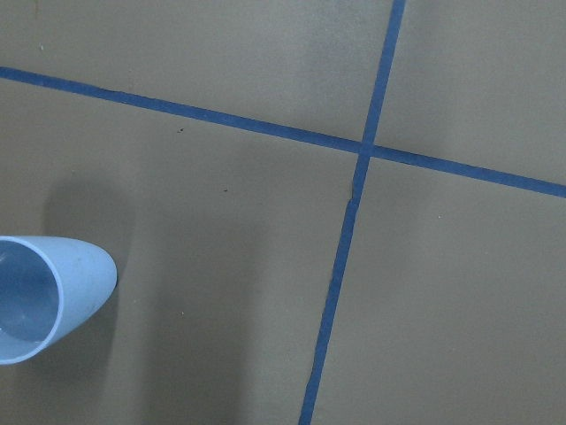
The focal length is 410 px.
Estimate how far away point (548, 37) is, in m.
0.343
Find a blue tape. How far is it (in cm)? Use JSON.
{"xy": [321, 349], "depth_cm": 35.2}
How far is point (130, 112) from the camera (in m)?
0.355
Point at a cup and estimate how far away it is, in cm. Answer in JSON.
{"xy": [42, 314], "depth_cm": 32.7}
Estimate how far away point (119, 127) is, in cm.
35.5
